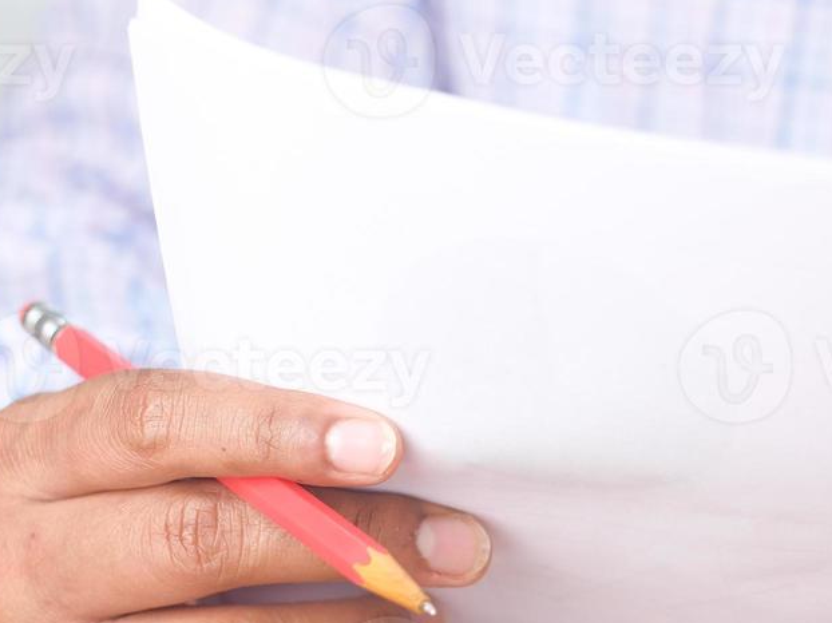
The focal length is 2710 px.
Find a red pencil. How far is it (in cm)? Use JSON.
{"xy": [254, 489], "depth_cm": 54.6}
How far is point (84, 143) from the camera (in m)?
0.78
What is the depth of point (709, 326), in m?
0.50
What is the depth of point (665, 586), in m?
0.55
